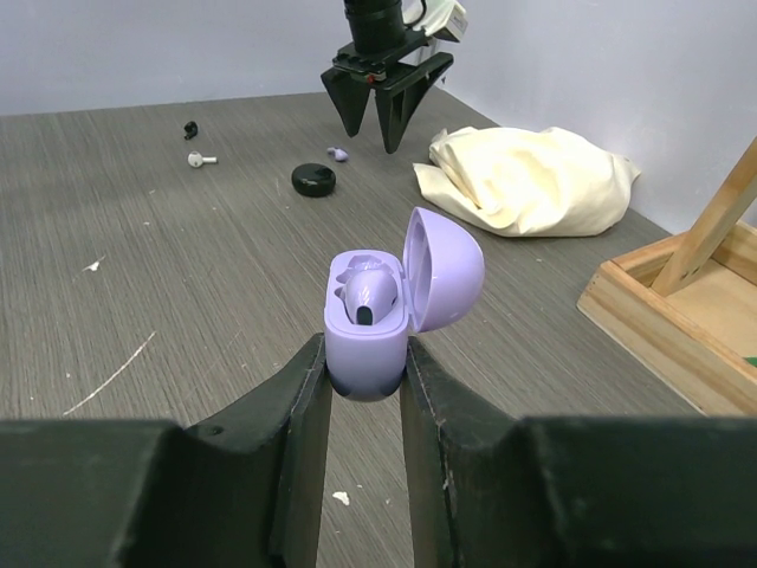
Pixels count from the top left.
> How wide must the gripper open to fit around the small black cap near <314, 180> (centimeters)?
4.6 cm.
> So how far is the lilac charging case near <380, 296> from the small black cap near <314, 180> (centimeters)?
41.1 cm.
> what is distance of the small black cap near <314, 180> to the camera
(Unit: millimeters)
497 mm.
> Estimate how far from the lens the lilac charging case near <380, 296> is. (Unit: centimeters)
10.9 cm.
